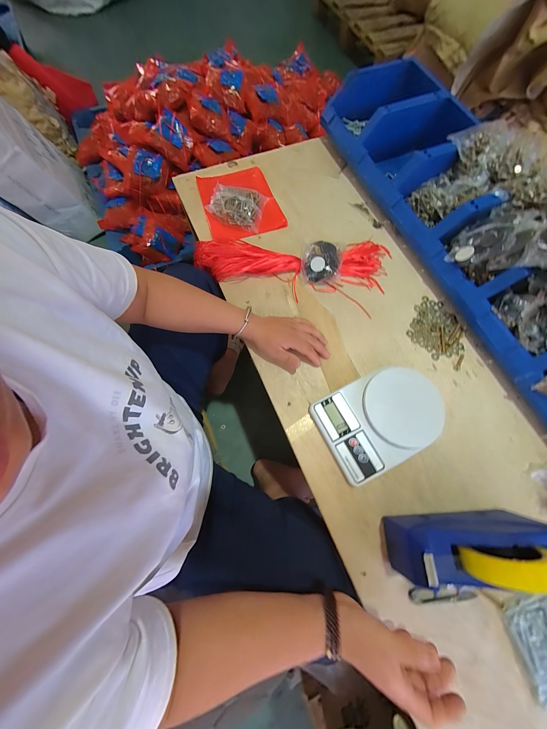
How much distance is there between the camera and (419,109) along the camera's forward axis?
1.910ft

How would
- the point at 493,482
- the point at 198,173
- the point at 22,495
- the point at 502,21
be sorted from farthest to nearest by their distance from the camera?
the point at 502,21 > the point at 198,173 > the point at 493,482 > the point at 22,495

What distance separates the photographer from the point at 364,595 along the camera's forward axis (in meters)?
0.363

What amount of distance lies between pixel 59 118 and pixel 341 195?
1247mm

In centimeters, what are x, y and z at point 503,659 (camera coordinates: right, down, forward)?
(32.8, 42.0, 35.0)

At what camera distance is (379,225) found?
603 mm

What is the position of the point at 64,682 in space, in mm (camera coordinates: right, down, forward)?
(-110, 168, 130)

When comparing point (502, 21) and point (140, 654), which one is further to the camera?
point (502, 21)

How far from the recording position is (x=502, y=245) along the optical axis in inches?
16.83

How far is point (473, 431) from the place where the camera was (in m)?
0.453

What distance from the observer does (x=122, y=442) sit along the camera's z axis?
244 mm

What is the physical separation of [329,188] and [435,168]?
0.757 feet

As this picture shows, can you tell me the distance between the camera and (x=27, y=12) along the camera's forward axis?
1.419 m

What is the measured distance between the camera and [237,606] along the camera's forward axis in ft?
1.020

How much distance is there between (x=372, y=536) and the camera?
39.4cm

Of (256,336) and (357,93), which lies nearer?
(256,336)

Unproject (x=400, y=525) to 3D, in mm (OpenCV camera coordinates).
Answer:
(187, 237, 362)

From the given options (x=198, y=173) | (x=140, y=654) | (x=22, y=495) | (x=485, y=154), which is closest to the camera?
(x=22, y=495)

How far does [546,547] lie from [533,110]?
4.782ft

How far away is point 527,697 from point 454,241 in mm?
740

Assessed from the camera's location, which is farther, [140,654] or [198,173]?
[198,173]

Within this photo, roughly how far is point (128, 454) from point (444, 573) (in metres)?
0.403

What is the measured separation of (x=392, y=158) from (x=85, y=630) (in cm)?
99.4
